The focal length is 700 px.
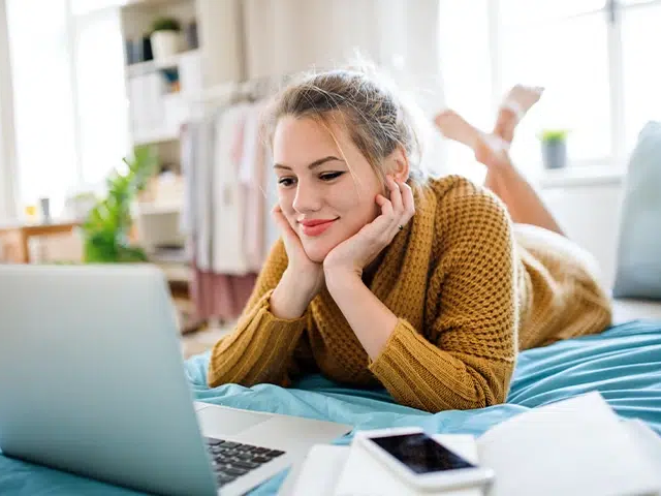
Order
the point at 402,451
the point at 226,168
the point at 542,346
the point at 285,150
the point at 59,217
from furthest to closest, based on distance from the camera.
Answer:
the point at 59,217 → the point at 226,168 → the point at 542,346 → the point at 285,150 → the point at 402,451

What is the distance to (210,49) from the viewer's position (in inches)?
149

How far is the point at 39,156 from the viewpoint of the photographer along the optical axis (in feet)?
18.8

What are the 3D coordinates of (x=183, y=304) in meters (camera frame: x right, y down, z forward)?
(-0.87, 0.33, 4.16)

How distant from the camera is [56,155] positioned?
5.69 meters

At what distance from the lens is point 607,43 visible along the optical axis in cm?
297

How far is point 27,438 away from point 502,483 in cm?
55

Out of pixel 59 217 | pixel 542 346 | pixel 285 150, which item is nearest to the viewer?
pixel 285 150

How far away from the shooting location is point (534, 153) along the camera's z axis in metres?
3.23

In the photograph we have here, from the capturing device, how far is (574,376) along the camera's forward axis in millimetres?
1171

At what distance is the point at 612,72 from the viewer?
2.97 m

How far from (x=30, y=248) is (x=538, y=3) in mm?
2945

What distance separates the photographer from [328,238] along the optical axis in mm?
1173

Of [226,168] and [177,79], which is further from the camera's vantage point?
[177,79]

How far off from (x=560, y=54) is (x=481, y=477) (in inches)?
114

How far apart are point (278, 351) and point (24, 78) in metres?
5.21

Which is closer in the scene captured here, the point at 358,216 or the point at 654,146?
the point at 358,216

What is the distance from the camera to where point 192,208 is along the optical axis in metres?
3.60

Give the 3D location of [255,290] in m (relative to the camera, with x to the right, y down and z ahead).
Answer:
(-0.15, 0.08, 1.39)

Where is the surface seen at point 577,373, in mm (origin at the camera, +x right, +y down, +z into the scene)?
(417, 211, 1178)

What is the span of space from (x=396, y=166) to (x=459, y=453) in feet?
2.15

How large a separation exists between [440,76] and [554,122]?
575 mm

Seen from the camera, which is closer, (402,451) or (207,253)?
(402,451)
